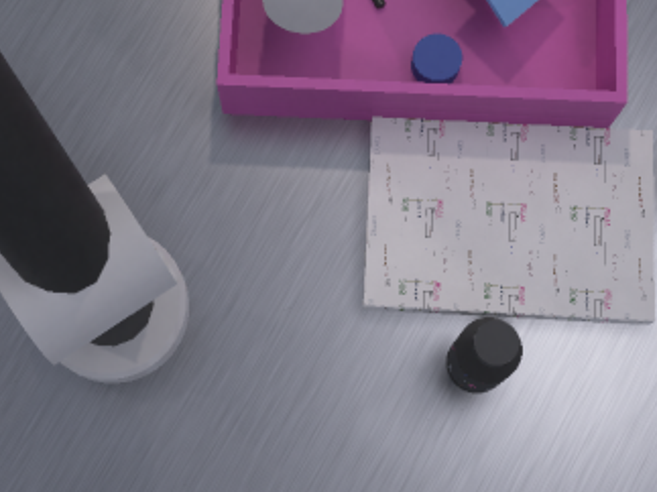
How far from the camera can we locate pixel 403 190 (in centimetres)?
106.2

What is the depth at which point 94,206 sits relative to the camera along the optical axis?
83.1 centimetres

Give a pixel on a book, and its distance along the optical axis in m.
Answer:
(511, 220), 1.058 m

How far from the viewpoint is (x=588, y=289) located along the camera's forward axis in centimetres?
104.9

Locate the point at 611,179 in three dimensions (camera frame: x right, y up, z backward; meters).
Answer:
(0.215, 0.051, -1.065)

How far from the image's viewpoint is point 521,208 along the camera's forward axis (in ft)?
3.478

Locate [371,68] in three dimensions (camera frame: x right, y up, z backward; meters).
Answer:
(0.034, 0.141, -1.096)

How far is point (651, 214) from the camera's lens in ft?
3.479

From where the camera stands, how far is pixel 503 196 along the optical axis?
41.80 inches

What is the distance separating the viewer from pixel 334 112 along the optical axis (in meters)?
1.074

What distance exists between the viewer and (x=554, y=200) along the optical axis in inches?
41.80
